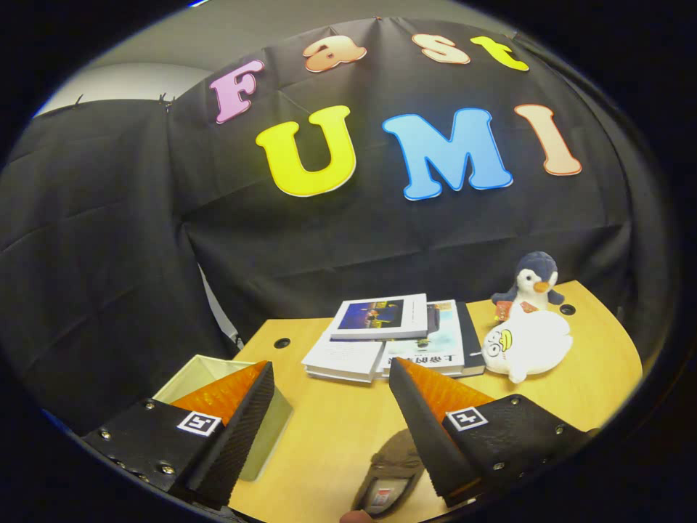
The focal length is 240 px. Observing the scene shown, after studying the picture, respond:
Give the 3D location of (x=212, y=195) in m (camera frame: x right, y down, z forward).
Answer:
(-0.549, -0.316, 0.828)

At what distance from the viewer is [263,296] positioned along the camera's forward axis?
2.959ft

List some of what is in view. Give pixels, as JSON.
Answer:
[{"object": "wooden table", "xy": [586, 392]}]

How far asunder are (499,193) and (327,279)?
0.67 m

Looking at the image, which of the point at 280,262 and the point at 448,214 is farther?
the point at 280,262

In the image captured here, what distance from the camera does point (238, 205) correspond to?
0.82 metres

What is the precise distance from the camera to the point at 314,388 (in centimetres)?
46.5

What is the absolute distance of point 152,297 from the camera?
71.7 centimetres

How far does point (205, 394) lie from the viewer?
0.09m

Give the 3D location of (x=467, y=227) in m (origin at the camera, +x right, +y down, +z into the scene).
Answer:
(0.368, -0.121, 0.663)

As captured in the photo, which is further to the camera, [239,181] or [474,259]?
[239,181]

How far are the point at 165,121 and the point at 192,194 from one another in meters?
0.56

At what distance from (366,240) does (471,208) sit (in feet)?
1.17

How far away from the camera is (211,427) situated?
2.18 inches

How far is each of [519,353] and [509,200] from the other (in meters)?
0.52

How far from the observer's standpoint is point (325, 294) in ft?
2.82

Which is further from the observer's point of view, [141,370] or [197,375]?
[141,370]

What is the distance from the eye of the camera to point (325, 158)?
700 millimetres
